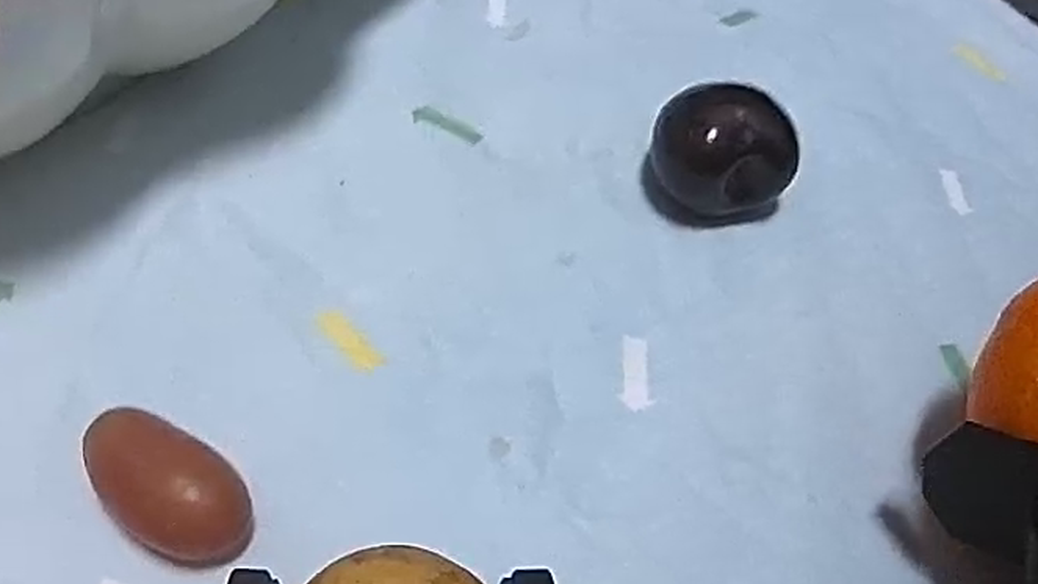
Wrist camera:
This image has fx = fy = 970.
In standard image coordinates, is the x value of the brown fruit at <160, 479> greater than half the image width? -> no
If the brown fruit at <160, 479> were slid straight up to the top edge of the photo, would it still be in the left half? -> yes
